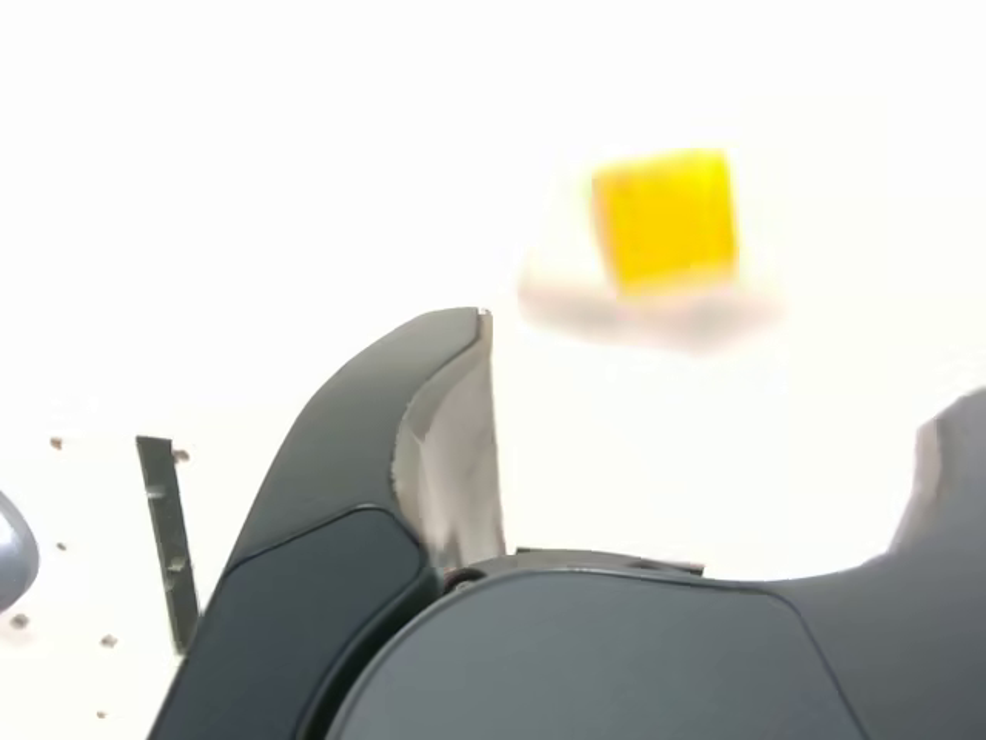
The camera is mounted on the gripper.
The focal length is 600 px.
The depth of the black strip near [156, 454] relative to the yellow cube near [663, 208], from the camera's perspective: farther.
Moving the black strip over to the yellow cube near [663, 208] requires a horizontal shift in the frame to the right.
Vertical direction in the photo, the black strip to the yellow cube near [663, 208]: up.
